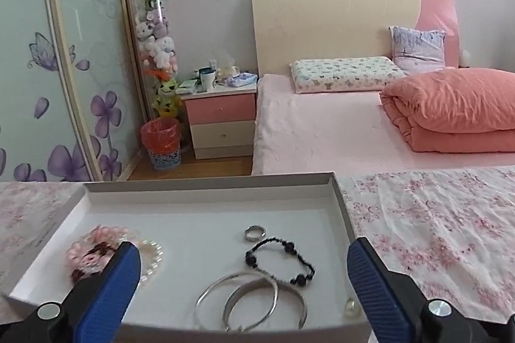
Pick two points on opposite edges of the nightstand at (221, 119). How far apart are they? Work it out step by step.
Actual span ~ 46.5 cm
Endpoints: (218, 86), (226, 156)
Span in the image = sqrt((226 - 218)**2 + (156 - 86)**2) = 70 px
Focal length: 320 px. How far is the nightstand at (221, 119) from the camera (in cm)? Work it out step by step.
Depth = focal length * actual span / span in the image = 320 * 46.5 / 70 = 212.6 cm
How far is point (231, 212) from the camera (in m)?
0.373
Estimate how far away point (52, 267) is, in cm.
30.4
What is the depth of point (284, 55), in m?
2.090
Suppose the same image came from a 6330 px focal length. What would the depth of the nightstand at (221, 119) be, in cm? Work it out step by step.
Depth = focal length * actual span / span in the image = 6330 * 46.5 / 70 = 4204.9 cm
